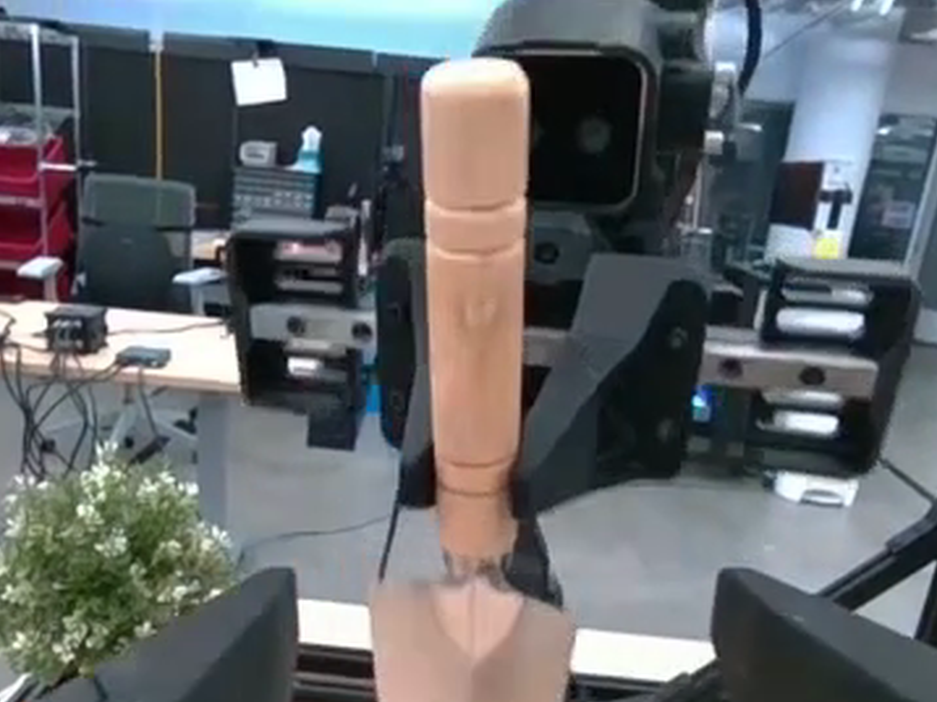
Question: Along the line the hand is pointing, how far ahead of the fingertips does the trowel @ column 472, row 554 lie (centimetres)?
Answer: 5.0

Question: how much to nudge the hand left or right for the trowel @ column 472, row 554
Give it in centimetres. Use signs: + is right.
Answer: -0.3

